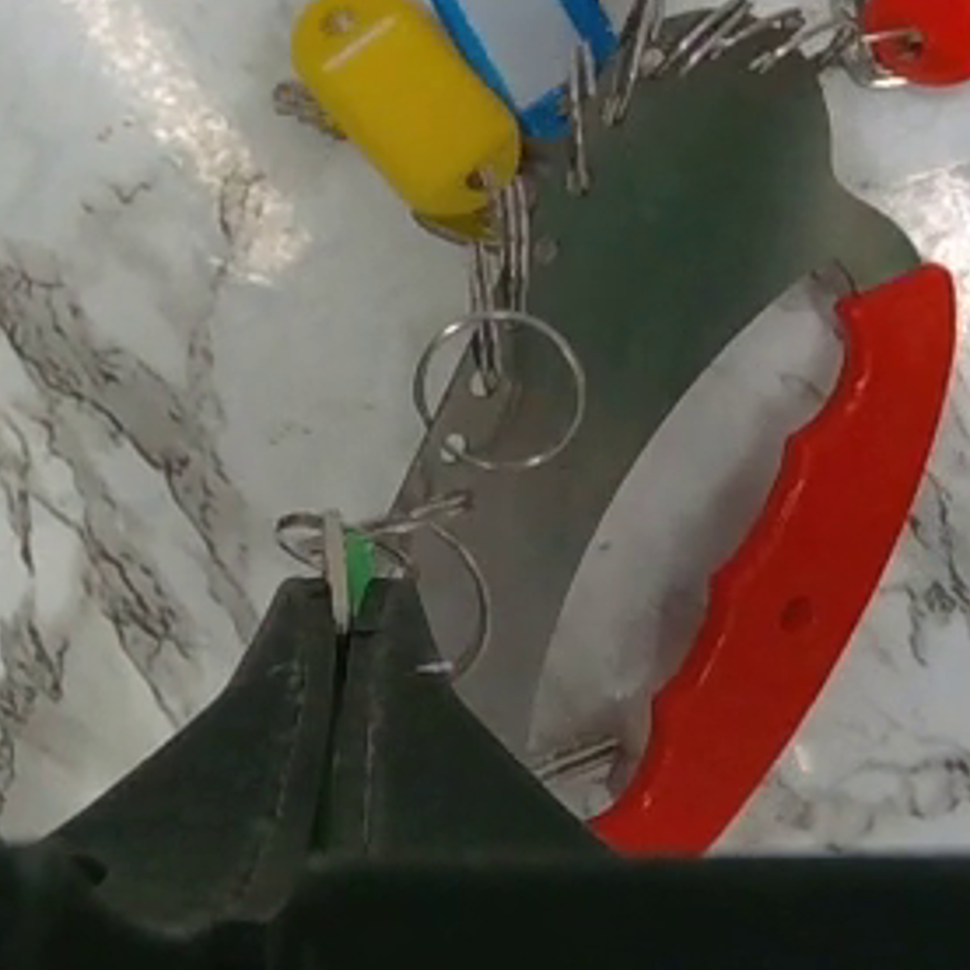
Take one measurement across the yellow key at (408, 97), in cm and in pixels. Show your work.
Physical size ≈ 2.1 cm
Edges: (358, 143), (457, 54)
Apparent size = √((457 - 358)² + (143 - 54)²) = 133 px
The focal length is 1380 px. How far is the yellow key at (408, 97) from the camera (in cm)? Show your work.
Depth = focal length · physical size / apparent size = 1380 · 2.1 / 133 = 21.8 cm
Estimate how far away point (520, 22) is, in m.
0.225
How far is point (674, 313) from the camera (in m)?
0.201
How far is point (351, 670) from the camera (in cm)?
11.6
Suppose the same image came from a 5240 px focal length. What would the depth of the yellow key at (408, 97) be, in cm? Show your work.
Depth = focal length · physical size / apparent size = 5240 · 2.1 / 133 = 82.7 cm
